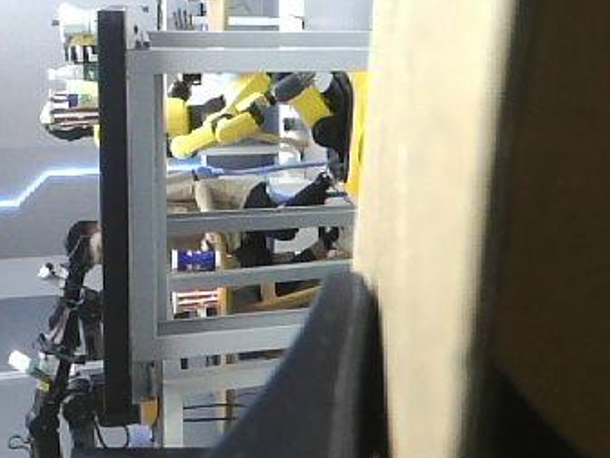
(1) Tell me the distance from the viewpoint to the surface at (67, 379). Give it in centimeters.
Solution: It's about 192.5 centimeters away.
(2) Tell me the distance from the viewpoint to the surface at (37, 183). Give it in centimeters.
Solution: It's about 544.8 centimeters away.
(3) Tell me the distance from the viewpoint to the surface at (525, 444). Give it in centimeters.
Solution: It's about 7.8 centimeters away.
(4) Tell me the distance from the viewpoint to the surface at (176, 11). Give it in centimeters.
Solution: It's about 350.1 centimeters away.
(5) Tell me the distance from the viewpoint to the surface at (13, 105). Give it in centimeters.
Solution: It's about 525.1 centimeters away.
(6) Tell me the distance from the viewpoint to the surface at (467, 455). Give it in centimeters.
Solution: It's about 7.7 centimeters away.
